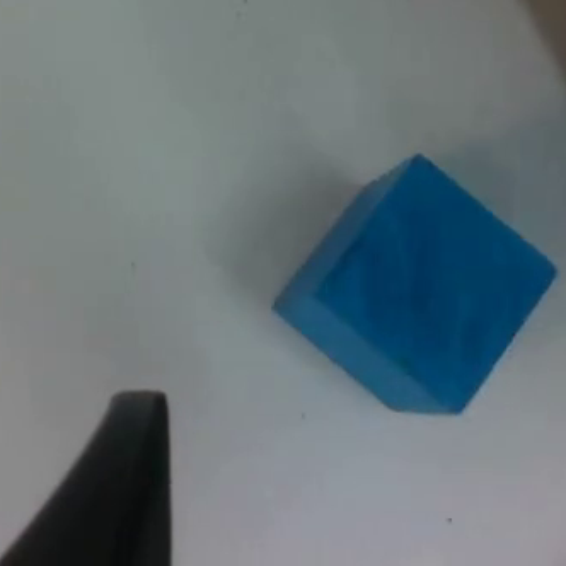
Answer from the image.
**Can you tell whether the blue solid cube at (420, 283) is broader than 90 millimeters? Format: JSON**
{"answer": false}

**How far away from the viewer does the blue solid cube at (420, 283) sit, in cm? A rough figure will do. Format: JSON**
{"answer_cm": 28}

